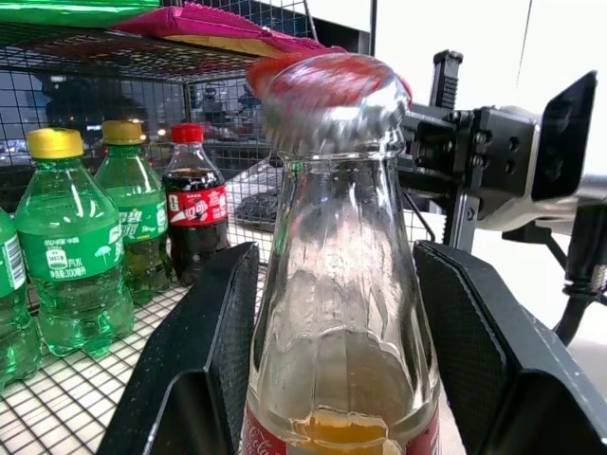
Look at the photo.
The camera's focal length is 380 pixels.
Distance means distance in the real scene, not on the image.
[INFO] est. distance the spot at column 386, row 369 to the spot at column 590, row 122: 4.7 inches
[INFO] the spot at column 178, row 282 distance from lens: 15.7 inches
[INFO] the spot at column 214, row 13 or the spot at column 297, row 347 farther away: The spot at column 214, row 13
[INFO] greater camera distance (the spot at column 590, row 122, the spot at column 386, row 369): The spot at column 590, row 122
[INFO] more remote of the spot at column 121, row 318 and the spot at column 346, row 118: The spot at column 121, row 318
